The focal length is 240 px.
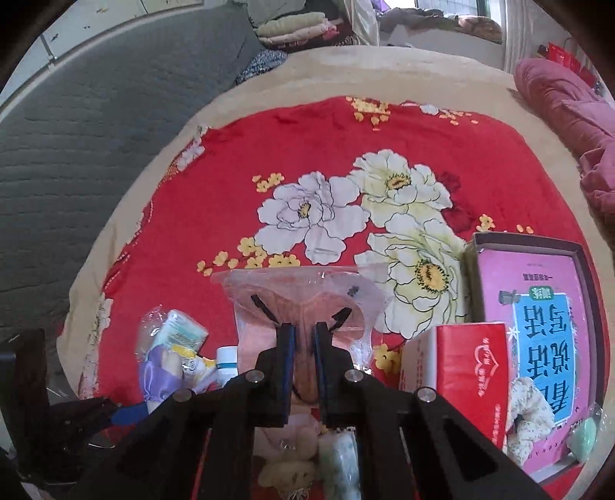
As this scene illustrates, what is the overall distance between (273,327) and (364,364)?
0.197 ft

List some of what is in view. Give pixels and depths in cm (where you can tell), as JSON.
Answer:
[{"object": "pink printed sheet", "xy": [538, 327]}, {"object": "mask packet", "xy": [303, 304], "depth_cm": 12.9}, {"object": "red box", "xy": [469, 369], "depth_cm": 11.5}]

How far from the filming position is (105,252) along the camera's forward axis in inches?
16.09

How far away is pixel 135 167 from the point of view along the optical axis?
56.5 centimetres

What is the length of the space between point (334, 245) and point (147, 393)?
0.825ft

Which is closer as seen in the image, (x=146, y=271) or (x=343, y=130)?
(x=146, y=271)

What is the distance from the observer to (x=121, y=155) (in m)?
0.509

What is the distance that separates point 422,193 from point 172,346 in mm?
374

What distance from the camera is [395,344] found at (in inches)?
8.23

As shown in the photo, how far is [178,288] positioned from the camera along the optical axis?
0.994ft

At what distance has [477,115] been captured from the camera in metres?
0.356

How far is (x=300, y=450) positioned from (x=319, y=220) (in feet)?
0.883

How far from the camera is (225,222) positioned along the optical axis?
1.146 ft

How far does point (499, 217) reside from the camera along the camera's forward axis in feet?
0.814

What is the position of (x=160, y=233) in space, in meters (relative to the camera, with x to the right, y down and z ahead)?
(-0.272, -0.067, 0.381)

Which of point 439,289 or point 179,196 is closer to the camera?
point 439,289

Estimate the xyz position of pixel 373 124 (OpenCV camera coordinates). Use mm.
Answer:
(135, -284, 387)

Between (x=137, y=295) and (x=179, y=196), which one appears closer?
(x=137, y=295)
